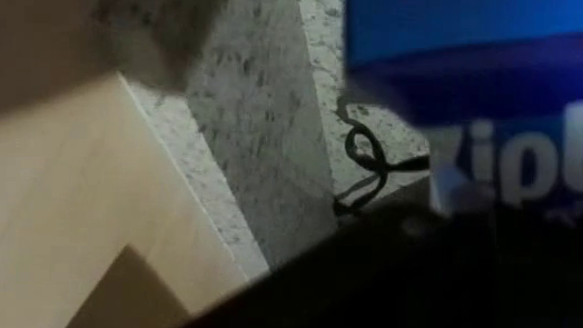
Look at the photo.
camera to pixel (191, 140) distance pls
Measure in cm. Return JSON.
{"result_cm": 29.8}
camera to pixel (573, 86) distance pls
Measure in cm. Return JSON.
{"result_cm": 9.4}
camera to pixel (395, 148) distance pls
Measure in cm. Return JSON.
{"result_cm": 50.6}
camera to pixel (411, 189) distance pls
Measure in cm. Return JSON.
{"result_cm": 54.6}
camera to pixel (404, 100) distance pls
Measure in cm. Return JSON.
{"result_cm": 9.9}
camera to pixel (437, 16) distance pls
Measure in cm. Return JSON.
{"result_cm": 9.3}
